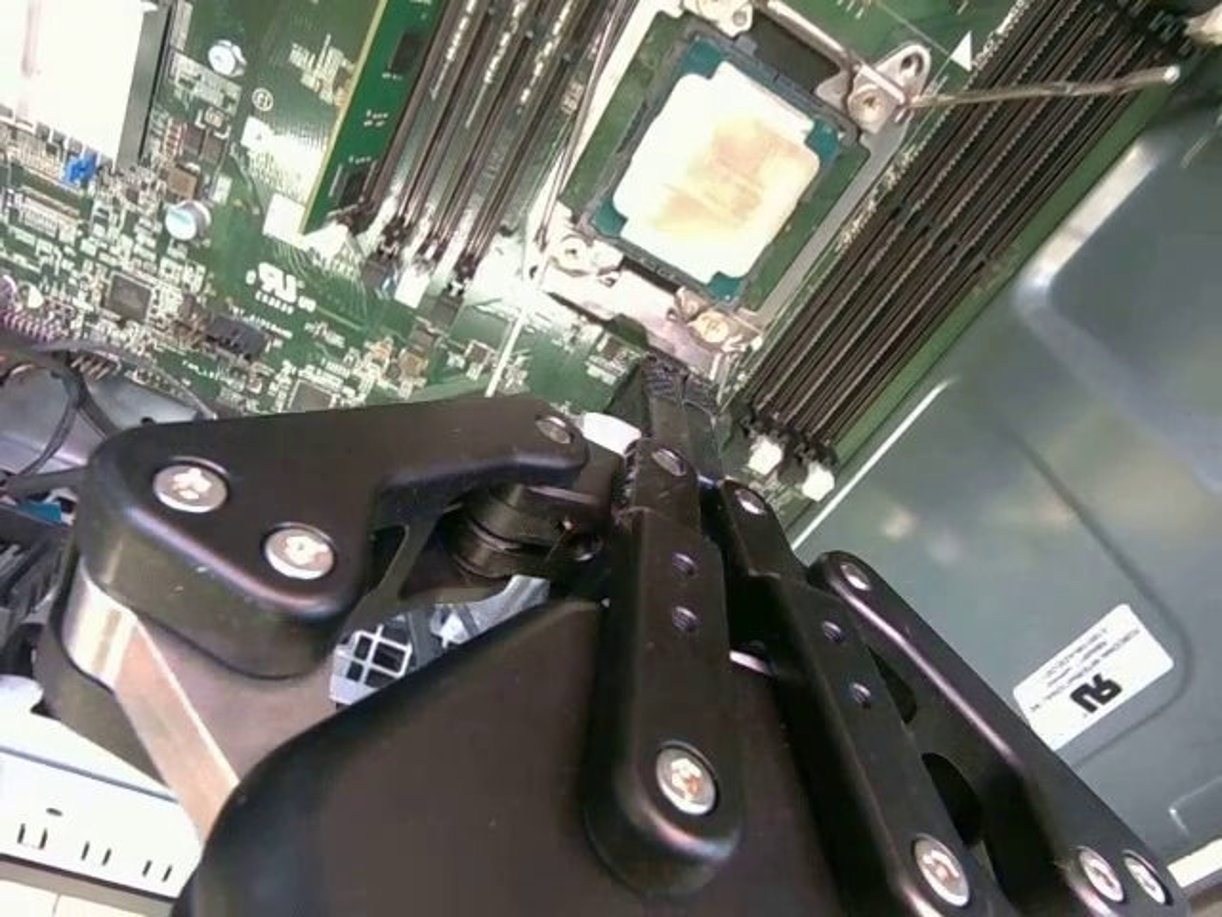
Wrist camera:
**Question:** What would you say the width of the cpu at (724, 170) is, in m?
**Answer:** I'd say 0.044m.

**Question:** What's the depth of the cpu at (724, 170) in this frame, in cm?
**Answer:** 19.3cm or so.

